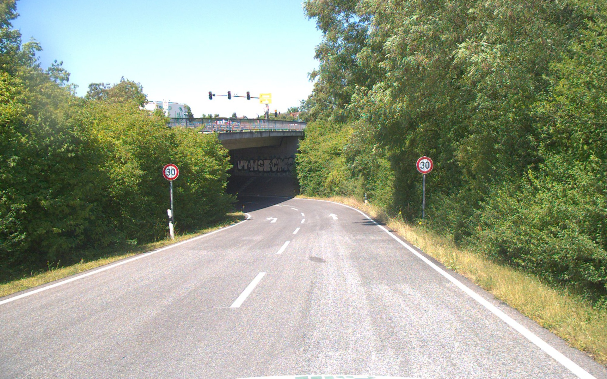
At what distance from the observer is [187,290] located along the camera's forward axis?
7948mm

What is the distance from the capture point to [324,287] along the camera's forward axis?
317 inches

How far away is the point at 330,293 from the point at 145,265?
5156mm

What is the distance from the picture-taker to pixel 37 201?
12351 mm

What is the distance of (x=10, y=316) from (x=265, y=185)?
51.9 meters

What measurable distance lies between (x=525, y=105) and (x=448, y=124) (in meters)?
6.06

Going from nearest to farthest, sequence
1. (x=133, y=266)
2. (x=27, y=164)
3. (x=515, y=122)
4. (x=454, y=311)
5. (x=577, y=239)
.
1. (x=454, y=311)
2. (x=577, y=239)
3. (x=515, y=122)
4. (x=133, y=266)
5. (x=27, y=164)

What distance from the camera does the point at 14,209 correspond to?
10743mm

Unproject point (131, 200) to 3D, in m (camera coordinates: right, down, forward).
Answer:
(-5.95, 0.44, 17.20)

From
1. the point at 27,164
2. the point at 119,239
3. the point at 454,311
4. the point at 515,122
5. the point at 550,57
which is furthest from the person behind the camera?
the point at 119,239

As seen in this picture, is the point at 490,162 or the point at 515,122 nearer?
the point at 515,122

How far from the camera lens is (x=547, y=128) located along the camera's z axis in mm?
8294

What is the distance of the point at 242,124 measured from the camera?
4145 cm

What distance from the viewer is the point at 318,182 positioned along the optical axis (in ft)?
161

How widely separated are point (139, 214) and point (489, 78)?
1304cm

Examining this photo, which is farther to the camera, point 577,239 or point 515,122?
point 515,122

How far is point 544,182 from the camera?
26.5 feet

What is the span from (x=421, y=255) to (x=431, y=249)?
0.62 m

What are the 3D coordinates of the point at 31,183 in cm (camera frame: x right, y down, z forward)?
(-616, -6, 1136)

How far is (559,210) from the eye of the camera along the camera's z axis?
7821 millimetres

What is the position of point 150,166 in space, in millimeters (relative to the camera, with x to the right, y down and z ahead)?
(-5824, -692, 18814)

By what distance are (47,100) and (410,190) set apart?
1460cm

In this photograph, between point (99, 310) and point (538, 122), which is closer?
point (99, 310)
